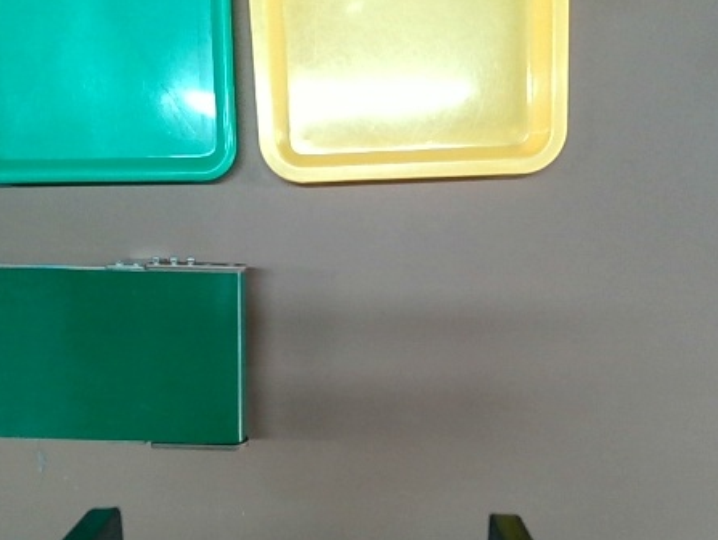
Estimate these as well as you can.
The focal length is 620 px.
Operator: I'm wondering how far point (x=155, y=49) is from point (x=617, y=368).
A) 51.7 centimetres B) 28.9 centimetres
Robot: A) 51.7 centimetres
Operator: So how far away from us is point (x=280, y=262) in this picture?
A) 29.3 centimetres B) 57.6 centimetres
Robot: B) 57.6 centimetres
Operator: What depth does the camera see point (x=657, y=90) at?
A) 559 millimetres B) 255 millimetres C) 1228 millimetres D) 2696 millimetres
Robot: A) 559 millimetres
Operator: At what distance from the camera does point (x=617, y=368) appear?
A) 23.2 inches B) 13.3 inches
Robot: A) 23.2 inches
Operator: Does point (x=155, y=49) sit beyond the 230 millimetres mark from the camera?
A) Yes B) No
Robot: A) Yes
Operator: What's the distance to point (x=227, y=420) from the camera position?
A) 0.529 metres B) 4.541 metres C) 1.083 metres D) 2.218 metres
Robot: A) 0.529 metres
